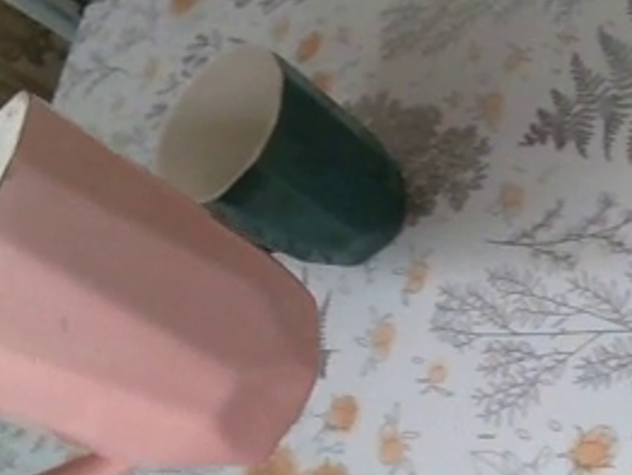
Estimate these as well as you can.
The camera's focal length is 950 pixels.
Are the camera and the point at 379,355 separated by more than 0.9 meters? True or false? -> false
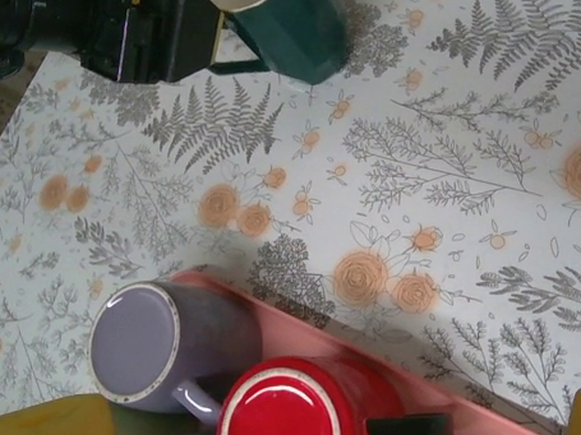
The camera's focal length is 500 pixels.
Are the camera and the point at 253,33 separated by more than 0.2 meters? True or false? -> true
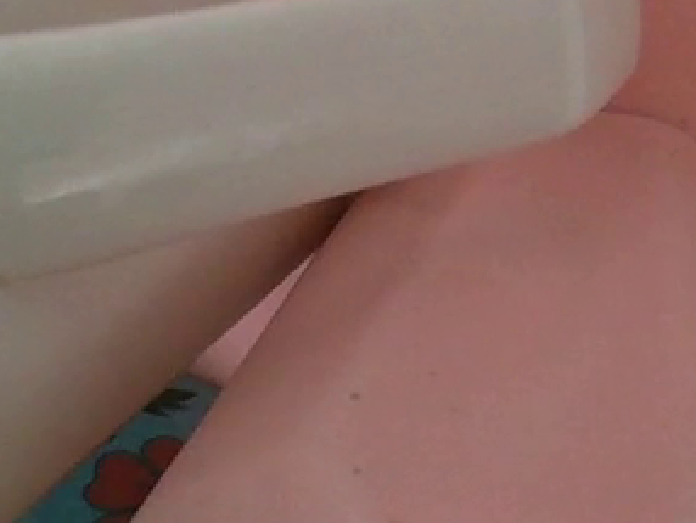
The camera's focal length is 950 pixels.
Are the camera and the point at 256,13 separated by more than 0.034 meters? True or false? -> true
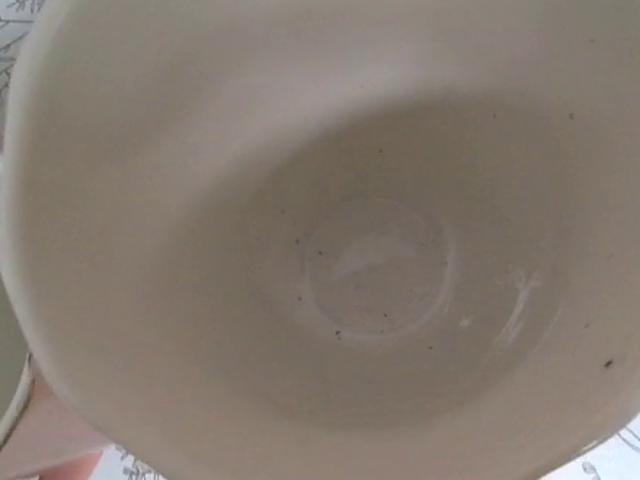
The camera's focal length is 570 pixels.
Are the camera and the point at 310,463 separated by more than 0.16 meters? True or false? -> false
